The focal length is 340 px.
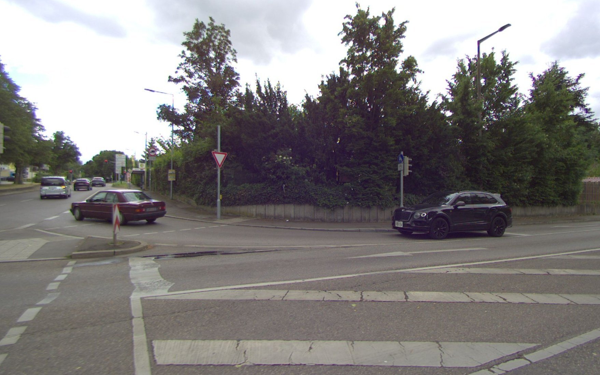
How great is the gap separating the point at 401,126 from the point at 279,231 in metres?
9.86

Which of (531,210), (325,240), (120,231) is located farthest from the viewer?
(531,210)

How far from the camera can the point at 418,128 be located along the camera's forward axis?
1881 cm

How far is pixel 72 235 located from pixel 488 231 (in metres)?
14.4

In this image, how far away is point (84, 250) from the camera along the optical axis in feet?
25.5

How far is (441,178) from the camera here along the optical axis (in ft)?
62.8

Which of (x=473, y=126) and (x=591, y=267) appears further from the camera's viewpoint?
(x=473, y=126)

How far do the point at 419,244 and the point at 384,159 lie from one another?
26.9 feet

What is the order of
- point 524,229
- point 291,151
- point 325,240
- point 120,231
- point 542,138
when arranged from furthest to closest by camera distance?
point 542,138
point 291,151
point 524,229
point 120,231
point 325,240

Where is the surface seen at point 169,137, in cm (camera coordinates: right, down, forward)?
(-1270, -466, 3284)

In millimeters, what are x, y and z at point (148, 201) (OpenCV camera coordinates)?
(-5896, 537, 13108)

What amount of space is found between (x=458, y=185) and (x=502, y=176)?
15.3 ft

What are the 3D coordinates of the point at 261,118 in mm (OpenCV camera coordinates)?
(-1857, -3244, 16519)

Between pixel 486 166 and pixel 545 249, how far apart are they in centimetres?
1401

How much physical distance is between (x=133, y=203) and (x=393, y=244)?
9.79 m

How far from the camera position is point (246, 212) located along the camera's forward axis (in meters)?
17.0

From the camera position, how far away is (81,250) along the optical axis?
25.5ft

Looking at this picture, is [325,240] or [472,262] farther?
[325,240]

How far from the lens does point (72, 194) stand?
27528 mm

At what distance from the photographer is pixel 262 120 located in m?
16.6

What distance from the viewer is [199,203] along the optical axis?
19.3 m

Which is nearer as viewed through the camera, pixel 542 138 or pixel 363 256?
pixel 363 256

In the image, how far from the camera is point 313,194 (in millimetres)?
16465
